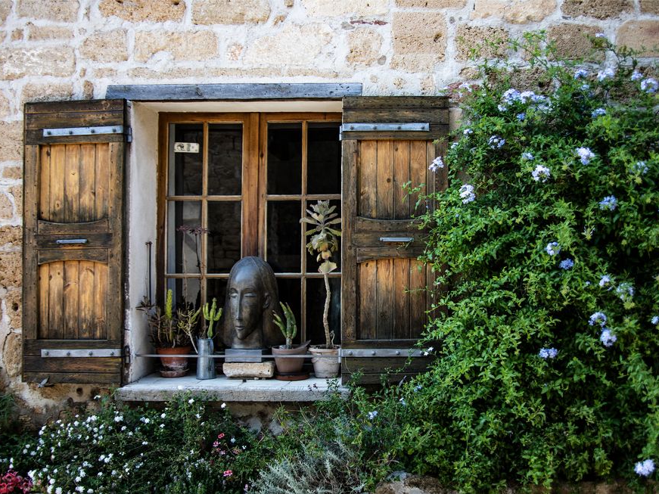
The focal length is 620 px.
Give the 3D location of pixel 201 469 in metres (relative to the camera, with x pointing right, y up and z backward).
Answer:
(-0.66, -1.15, -3.22)

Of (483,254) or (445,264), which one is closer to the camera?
(483,254)

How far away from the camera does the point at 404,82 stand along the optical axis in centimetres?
368

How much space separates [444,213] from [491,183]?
1.01 feet

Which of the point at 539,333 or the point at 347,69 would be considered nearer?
the point at 539,333

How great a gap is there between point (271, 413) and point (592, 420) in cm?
180

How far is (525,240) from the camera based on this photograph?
2.94 m

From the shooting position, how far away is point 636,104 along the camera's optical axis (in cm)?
308

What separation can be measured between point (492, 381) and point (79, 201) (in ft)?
8.42

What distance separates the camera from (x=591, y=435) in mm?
2715

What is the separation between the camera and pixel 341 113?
399 centimetres

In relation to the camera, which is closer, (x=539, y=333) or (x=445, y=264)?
(x=539, y=333)

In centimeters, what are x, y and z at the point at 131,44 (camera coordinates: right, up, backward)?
(-120, 123, -379)

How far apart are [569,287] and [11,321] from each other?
10.5 ft

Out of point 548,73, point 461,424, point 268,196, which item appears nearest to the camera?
point 461,424

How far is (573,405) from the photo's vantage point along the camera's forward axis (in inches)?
109

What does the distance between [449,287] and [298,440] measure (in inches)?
46.4

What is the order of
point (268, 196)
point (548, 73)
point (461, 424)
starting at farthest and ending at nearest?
point (268, 196) → point (548, 73) → point (461, 424)

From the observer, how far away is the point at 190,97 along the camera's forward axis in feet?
12.2

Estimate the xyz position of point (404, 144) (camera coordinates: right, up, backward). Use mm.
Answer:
(436, 599, -3596)

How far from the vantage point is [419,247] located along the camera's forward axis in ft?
11.5

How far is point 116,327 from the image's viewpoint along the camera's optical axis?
11.9 ft

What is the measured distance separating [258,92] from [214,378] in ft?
5.74
